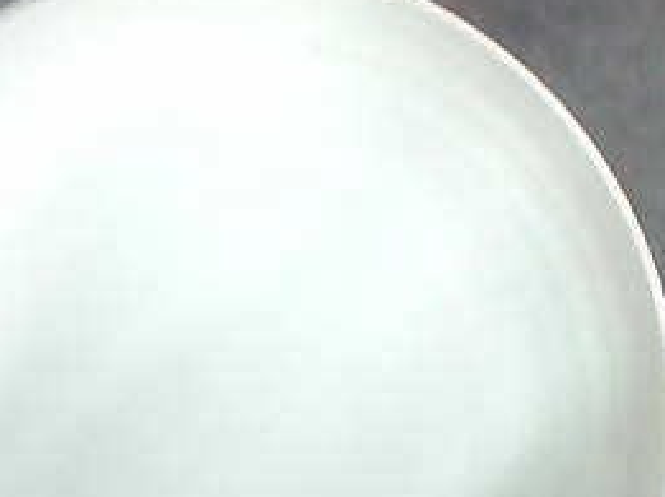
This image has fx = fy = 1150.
<question>Give the depth of pixel (x=454, y=449) relative to the camera. Report lengths in centimeters. Reply in plain English.</question>
<answer>Depth: 25.1cm.</answer>
<question>Quick sanity check: pixel (x=34, y=429) more than 19cm out from the camera?</question>
<answer>Yes.</answer>
<question>Would you say pixel (x=605, y=207) or pixel (x=47, y=166) is farther from the camera? Reply in plain English.</question>
<answer>Pixel (x=47, y=166) lies farther out.</answer>
<question>Distance of pixel (x=436, y=225) from the lens? Report lengths in centimeters. Reply in plain English.</question>
<answer>I'd estimate 25.9cm.</answer>
<question>Give an estimate of the distance between pixel (x=47, y=166) and pixel (x=34, y=429). Report lengths in centimeters. Reply in plain English.</question>
<answer>About 6.2cm.</answer>
<question>What's the depth to pixel (x=146, y=432)? Report lengths in centimeters. Reply in plain English.</question>
<answer>It's 27.3cm away.</answer>
